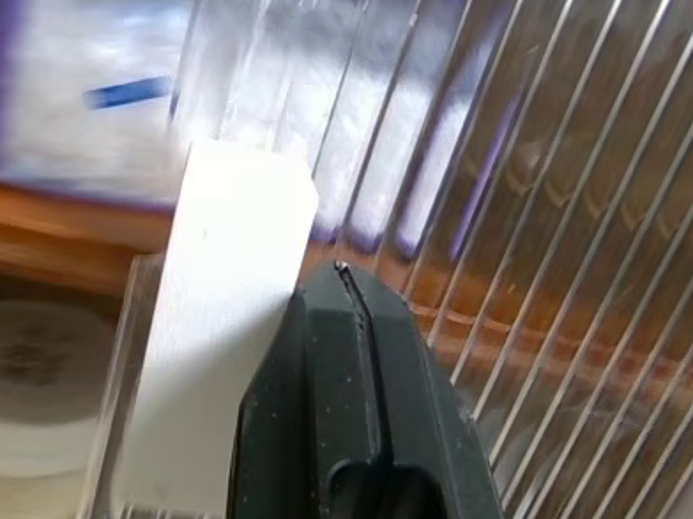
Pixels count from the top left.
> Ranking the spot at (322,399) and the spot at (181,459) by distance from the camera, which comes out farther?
spot at (181,459)
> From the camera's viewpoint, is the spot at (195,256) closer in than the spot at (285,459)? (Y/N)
N
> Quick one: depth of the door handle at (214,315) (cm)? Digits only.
9.6
